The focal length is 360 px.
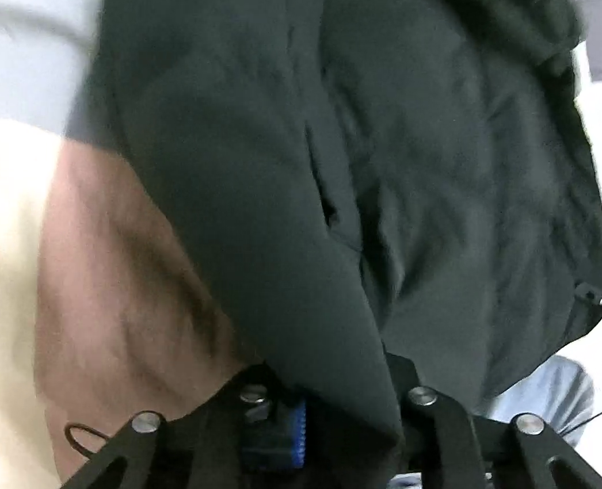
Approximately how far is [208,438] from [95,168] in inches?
5.18

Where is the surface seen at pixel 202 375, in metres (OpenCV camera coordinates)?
(-0.052, 0.068, 0.171)

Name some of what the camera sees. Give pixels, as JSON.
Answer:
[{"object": "dark green padded jacket", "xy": [370, 117]}]

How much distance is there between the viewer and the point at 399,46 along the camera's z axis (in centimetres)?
18.6

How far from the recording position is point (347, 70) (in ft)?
0.572

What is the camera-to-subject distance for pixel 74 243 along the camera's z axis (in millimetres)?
141

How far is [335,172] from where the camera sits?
16.8 cm

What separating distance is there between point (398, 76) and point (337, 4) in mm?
58

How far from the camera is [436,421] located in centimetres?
6.8

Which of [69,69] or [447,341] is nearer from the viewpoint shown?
[69,69]

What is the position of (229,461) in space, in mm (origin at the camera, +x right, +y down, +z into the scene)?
(-15, 42, 59)

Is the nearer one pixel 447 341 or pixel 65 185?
pixel 65 185

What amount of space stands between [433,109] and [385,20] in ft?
0.211

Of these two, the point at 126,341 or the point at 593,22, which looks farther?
the point at 593,22

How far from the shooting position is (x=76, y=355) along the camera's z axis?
14.0cm

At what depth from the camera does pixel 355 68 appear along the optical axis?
176mm

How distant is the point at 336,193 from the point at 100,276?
0.119 meters

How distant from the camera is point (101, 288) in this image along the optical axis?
0.480 ft
